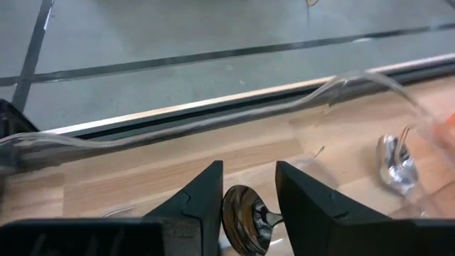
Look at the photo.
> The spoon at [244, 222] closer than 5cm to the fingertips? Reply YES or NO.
YES
